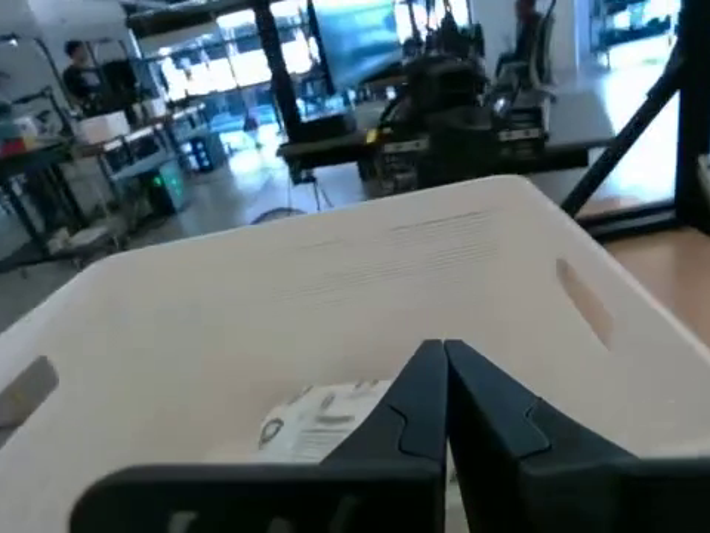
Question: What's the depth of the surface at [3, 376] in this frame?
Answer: 31 cm.

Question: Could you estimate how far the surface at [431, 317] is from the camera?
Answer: 43 cm.

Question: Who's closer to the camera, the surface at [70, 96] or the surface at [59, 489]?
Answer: The surface at [59, 489].

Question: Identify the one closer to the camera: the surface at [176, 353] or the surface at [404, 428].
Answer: The surface at [404, 428].

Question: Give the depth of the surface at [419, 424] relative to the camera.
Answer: 7 cm.

